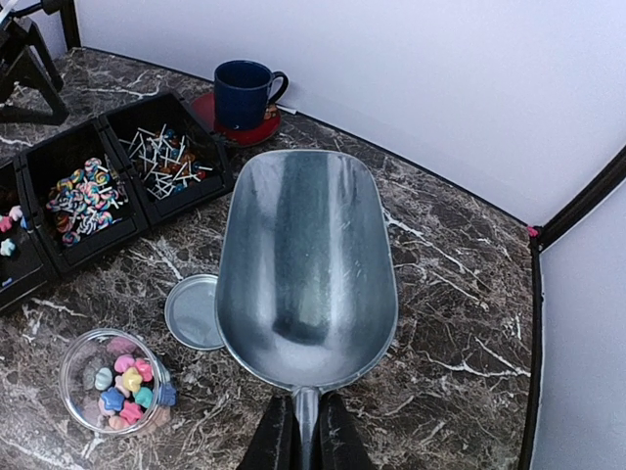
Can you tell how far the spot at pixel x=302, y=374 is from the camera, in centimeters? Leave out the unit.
9.2
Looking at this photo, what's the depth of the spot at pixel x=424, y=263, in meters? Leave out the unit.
0.449
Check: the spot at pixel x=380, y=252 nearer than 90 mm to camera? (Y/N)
N
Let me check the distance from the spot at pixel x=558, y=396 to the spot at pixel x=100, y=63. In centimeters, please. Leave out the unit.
106.3
